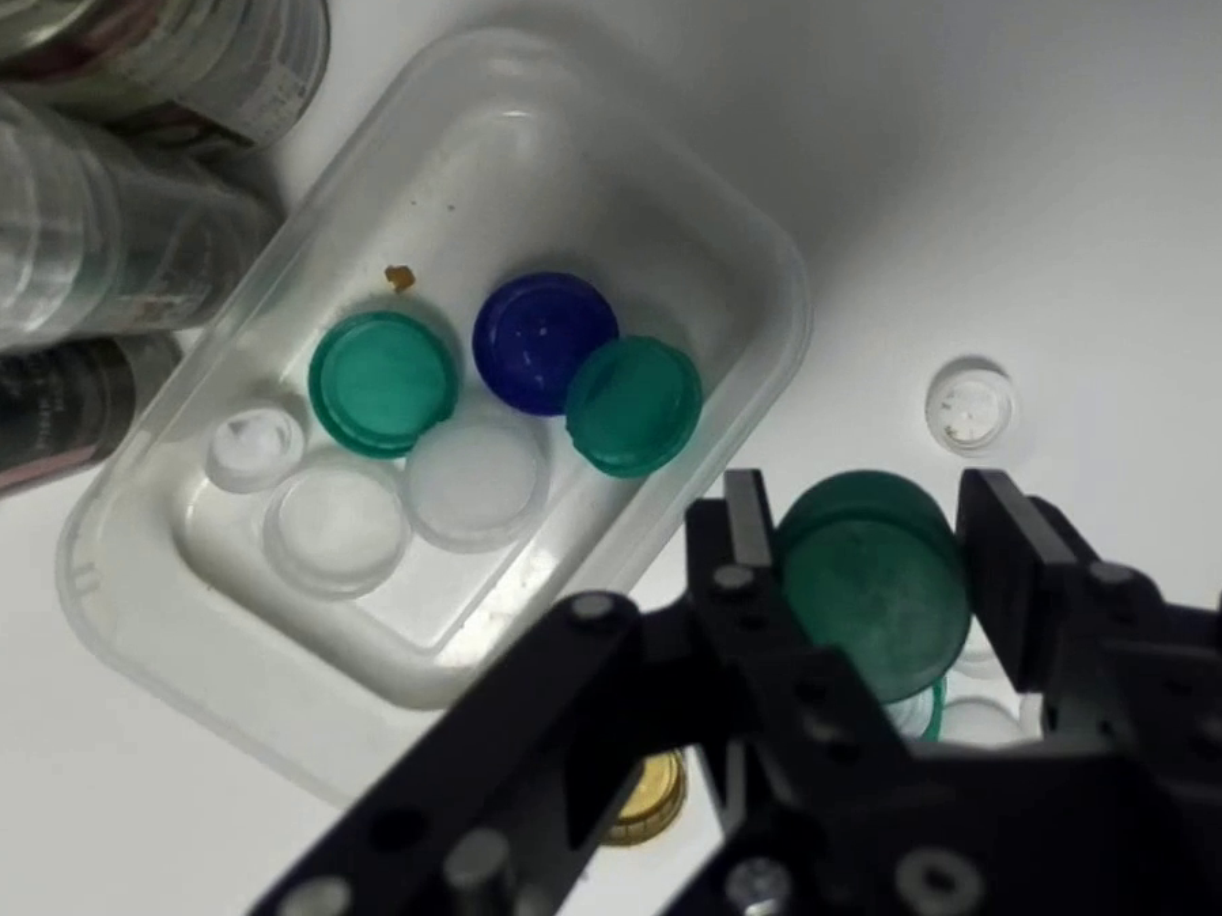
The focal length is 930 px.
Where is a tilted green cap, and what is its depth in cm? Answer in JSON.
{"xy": [638, 405], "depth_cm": 26.1}
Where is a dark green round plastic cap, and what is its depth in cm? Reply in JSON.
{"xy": [874, 605], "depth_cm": 15.5}
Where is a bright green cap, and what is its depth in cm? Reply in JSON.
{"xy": [382, 383], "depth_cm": 25.8}
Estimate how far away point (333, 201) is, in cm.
26.1
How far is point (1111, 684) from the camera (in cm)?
9.8
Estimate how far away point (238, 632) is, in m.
0.272
